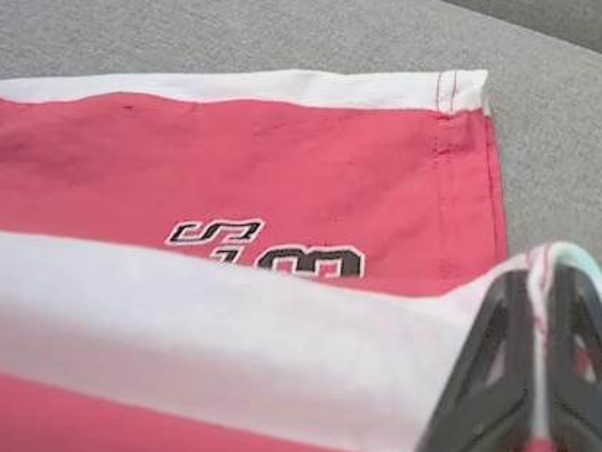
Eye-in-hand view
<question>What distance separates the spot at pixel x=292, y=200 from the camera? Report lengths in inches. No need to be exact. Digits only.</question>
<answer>9</answer>
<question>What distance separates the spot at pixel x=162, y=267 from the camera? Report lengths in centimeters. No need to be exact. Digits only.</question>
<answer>20</answer>
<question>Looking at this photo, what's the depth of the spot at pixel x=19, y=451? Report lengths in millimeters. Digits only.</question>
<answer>181</answer>
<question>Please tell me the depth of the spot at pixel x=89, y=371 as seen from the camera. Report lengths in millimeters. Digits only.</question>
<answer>188</answer>
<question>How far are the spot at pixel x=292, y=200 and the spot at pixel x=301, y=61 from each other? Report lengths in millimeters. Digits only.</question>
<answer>77</answer>
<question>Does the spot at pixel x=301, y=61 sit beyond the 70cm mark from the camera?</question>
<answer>no</answer>
